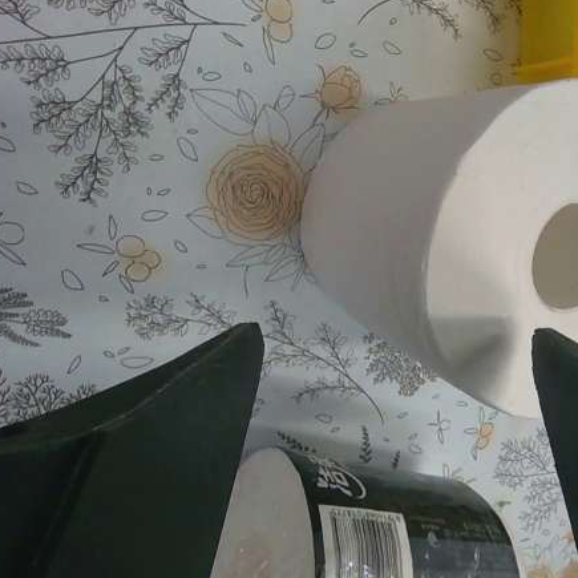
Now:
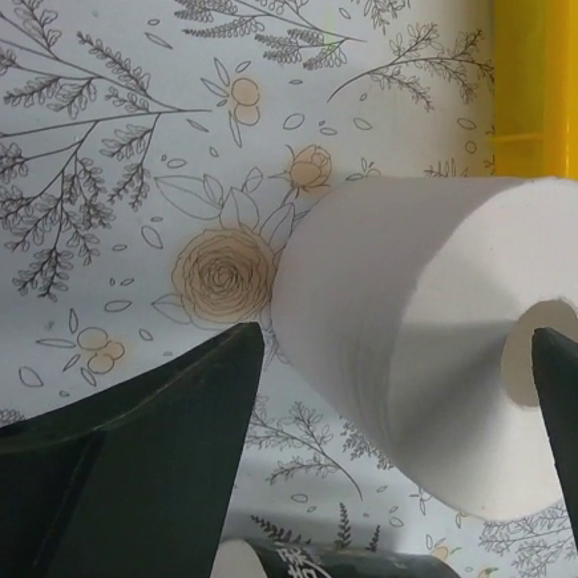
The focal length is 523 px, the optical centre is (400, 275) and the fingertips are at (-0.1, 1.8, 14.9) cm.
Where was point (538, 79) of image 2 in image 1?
[568, 4]
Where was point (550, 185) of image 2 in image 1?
out of view
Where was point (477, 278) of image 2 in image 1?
[511, 175]
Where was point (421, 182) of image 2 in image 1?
[453, 98]
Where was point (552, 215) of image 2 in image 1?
out of view
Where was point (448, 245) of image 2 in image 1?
[485, 139]
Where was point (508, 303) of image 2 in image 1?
[539, 204]
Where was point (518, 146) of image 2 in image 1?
[545, 75]
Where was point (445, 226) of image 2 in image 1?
[482, 122]
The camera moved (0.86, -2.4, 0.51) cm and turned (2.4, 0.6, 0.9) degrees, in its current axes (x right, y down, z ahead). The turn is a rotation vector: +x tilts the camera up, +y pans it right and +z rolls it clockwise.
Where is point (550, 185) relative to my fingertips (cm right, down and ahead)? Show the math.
In image 1: out of view, so can't triangulate
Depth by eye ≈ 14.9 cm
Right of the camera = (x - centre x) · depth / focal length = (550 - 400) · 14.9 / 523 = 4.3 cm
Down from the camera = (y - centre y) · depth / focal length = (185 - 275) · 14.9 / 523 = -2.6 cm
Offset = (right, down, depth) - fingertips = (4.3, -2.6, 14.9) - (-0.1, 1.8, 14.9) = (4.4, -4.4, 0.0) cm
Would closing now pinch that exact spot? no
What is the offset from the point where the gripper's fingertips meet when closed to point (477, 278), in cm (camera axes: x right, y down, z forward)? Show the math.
In image 1: (511, 175)
Lens distortion: small
With the camera's turn undone = (511, 175) rotated by (-2.4, -0.6, -0.9) degrees = (503, 196)
Shift in y = 196 - 278 = -82 px
Pixels from centre = 196 - 275 = -79 px
Depth = (focal length · move down - pixels from centre · move ahead) / shift = (523 · (-2.4) - (-79) · 0.51) / (-82) = (-1255.2 - (-40.29)) / (-82) = -1214.91 / (-82) = 14.8 cm
Right of the camera = (x - centre x) · depth / focal length = (477 - 400) · 14.8 / 523 = 2.2 cm
Down from the camera = (y - centre y) · depth / focal length = (278 - 275) · 14.8 / 523 = 0.1 cm
Offset = (right, down, depth) - fingertips = (2.2, 0.1, 14.8) - (-0.1, 1.8, 14.9) = (2.3, -1.7, -0.1) cm
Would closing now pinch that exact spot? maybe
